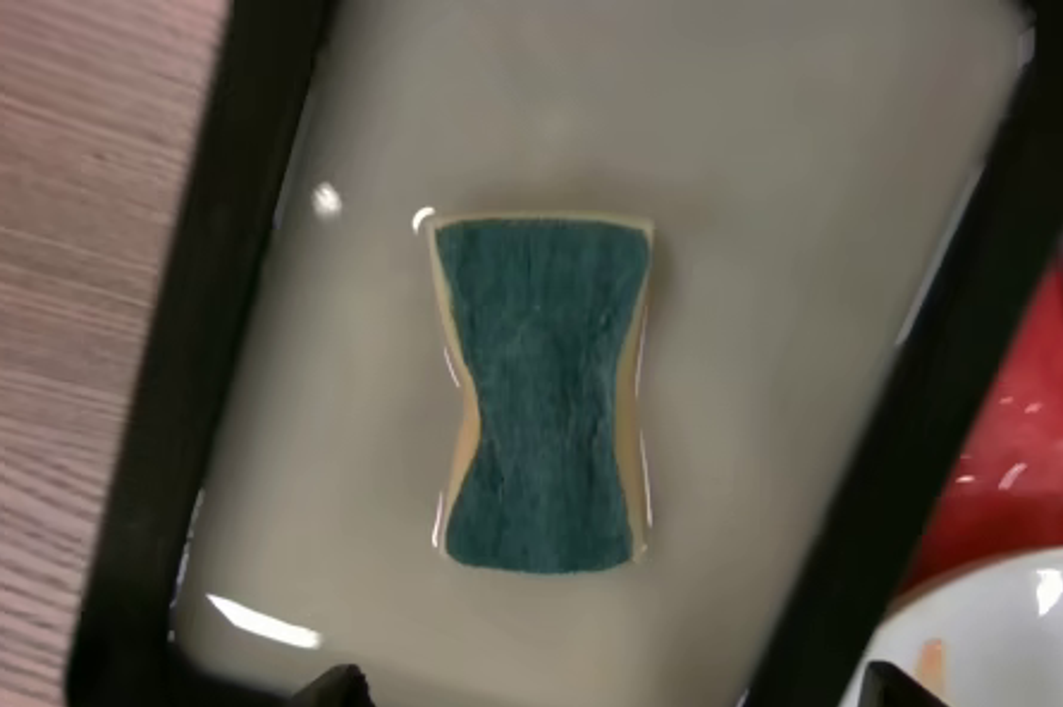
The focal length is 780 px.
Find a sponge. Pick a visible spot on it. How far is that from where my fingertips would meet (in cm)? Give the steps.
Where the fingertips would meet: at (609, 706), depth ≈ 9.5 cm
Sponge: at (538, 273), depth ≈ 18.0 cm
Forward = object depth - fingertip depth = 18.0 - 9.5 = 8.5 cm
Right of the fingertips ≈ -1.7 cm
Down from the fingertips ≈ -7.0 cm
Total distance = √(forward² + right² + down²) = √(8.5² + (-1.7)² + (-7.0)²) = 11.1 cm
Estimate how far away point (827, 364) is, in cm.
22.0
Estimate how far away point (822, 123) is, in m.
0.205
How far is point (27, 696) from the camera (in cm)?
22.9
